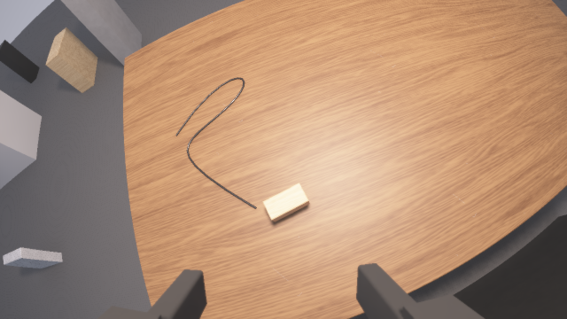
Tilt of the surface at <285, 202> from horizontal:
0 deg
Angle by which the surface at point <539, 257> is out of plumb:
0 deg
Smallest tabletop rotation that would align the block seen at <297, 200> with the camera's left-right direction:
26 deg
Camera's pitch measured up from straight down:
21 deg
